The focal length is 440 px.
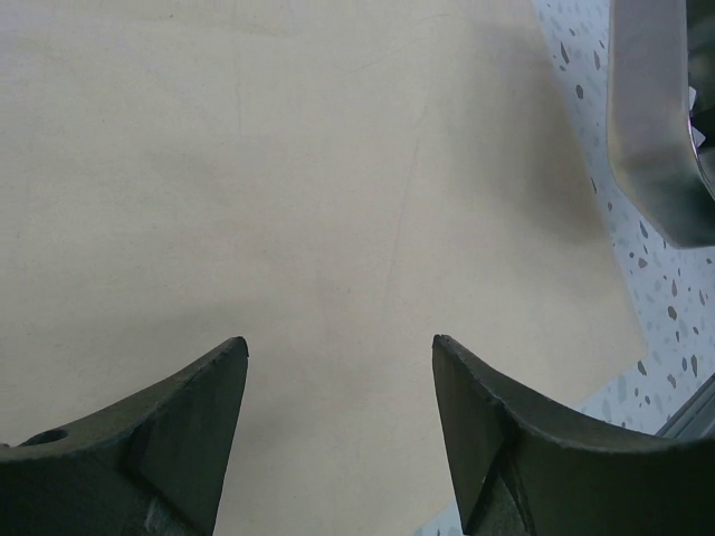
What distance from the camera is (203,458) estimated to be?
0.104 m

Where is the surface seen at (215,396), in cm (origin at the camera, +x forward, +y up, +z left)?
(11.3, -3.3, 3.9)

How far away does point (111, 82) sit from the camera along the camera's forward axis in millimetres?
205

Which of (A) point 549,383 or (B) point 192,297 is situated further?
(A) point 549,383

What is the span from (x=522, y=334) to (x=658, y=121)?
0.546 feet

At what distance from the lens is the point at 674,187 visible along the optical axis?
0.845 ft

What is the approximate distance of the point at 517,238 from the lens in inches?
13.92

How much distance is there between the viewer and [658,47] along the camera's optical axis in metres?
0.265

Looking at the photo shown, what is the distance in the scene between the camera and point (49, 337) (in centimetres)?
17.3

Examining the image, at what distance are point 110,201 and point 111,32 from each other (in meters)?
0.087

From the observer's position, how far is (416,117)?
0.316m

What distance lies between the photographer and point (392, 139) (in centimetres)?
29.8

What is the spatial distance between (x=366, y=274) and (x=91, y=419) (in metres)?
0.191

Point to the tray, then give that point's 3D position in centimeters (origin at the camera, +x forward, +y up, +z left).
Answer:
(658, 122), at (25.3, 8.8, -17.3)

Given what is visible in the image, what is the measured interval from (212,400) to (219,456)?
17 millimetres

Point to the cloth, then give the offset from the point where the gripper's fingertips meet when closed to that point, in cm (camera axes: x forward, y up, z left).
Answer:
[335,179], offset (11.7, 8.1, 0.9)

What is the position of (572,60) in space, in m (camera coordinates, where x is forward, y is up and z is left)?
(0.477, 0.234, -0.230)

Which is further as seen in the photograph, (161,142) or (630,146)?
(630,146)

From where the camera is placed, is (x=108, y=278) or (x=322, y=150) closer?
(x=108, y=278)
